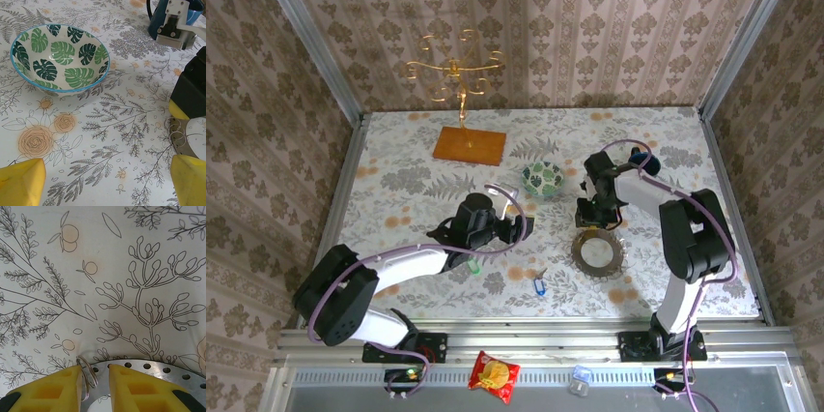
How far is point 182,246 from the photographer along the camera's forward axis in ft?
0.252

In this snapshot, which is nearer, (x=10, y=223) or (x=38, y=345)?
(x=10, y=223)

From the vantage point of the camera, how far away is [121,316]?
3.81 inches

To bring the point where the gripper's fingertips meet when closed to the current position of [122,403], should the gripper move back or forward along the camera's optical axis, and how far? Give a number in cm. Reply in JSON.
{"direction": "back", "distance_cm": 3.6}

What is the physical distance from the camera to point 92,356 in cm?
11.3

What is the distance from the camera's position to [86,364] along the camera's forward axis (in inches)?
4.50

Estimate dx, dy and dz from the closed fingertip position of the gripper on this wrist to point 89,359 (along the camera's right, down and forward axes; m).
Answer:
(-0.005, -0.001, 0.021)

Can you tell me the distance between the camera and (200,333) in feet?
0.299

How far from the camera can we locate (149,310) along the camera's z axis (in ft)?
0.302

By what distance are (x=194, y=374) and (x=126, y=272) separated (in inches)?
2.80

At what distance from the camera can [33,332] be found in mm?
116

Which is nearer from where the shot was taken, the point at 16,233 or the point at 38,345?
the point at 16,233

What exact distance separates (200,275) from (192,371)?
0.185 ft

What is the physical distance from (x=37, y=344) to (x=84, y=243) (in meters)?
0.079

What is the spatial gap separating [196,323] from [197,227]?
0.151 feet

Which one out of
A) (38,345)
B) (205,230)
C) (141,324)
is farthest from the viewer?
(38,345)

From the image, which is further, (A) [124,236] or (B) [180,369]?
(B) [180,369]

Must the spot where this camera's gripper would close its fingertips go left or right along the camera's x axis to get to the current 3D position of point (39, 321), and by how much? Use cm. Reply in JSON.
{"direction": "left", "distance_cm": 3.9}

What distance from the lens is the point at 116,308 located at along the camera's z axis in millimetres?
95

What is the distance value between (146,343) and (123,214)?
0.227 feet

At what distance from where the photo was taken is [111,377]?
0.084 meters

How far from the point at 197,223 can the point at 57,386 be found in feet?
0.299

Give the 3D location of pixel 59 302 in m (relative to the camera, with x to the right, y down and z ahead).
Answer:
(-0.027, -0.004, 0.102)

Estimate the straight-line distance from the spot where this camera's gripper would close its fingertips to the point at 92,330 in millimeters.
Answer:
25

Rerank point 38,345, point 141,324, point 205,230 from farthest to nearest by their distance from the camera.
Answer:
point 38,345 > point 141,324 > point 205,230

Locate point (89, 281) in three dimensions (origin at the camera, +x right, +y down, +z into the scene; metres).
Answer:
(-0.007, -0.015, 0.093)

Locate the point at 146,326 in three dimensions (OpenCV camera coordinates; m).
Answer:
(0.024, 0.010, 0.096)
